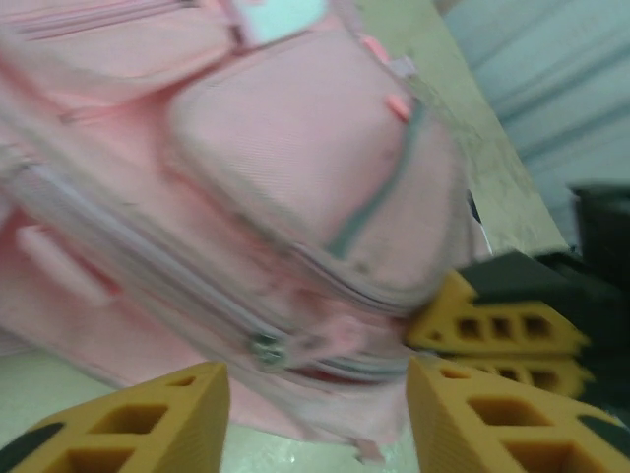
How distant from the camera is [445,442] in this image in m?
0.07

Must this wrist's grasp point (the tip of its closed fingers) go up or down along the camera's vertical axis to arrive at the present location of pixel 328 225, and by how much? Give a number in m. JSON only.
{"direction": "up", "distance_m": 0.039}

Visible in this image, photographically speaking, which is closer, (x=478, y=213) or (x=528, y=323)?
(x=528, y=323)

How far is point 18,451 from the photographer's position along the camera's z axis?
58 mm

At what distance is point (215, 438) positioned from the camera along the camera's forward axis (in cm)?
8.4

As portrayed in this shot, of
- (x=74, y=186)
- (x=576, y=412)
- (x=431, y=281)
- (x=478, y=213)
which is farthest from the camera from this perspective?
(x=478, y=213)

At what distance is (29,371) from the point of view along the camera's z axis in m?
0.17

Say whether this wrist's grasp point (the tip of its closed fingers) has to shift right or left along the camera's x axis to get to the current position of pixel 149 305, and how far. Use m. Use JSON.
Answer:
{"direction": "left", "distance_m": 0.061}

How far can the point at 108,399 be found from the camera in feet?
0.24

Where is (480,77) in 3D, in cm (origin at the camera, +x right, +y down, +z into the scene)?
(28.7, -27.0, 65.1)

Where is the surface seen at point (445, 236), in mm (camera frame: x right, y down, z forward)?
(70, 0, 201)

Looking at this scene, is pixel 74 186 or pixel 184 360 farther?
pixel 184 360

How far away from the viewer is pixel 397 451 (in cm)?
27.7

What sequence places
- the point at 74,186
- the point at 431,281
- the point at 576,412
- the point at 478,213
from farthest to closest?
the point at 478,213
the point at 431,281
the point at 74,186
the point at 576,412

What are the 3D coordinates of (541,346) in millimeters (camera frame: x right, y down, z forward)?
(79, 38, 132)

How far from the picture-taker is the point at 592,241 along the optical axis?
5.04 inches

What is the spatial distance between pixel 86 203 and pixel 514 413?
13.4cm

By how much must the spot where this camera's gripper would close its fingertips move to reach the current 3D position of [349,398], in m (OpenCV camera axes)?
(0.014, 0.031, 0.064)

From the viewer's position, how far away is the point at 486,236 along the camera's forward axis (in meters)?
0.47

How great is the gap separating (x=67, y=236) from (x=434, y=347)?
0.457ft

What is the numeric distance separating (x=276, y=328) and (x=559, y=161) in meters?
0.65

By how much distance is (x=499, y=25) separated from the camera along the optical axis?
0.61 meters

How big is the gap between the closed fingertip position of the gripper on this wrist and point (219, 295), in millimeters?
61

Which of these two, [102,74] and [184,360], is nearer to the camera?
[102,74]

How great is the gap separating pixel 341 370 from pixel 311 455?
123 mm

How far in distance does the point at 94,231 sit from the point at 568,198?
0.71 meters

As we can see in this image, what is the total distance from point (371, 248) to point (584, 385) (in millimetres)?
89
